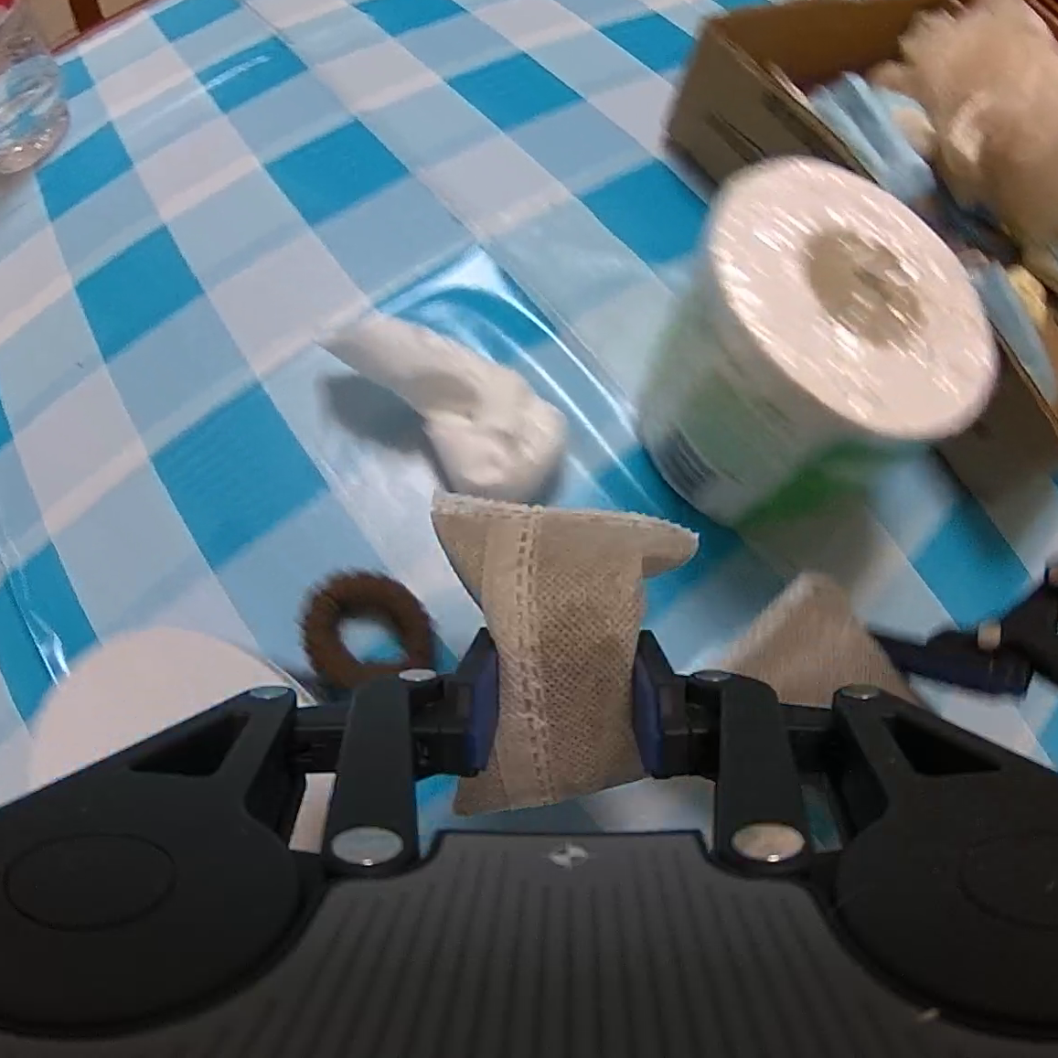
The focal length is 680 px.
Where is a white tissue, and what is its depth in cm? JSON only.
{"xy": [496, 436], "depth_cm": 23.3}
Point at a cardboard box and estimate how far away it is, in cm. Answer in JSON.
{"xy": [735, 114], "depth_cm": 27.7}
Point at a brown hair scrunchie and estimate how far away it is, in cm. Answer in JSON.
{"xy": [354, 593], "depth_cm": 22.5}
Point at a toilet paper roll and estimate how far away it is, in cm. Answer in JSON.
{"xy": [827, 341], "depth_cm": 17.8}
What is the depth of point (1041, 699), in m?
0.26
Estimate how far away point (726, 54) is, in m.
0.26
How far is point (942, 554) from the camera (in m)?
0.28
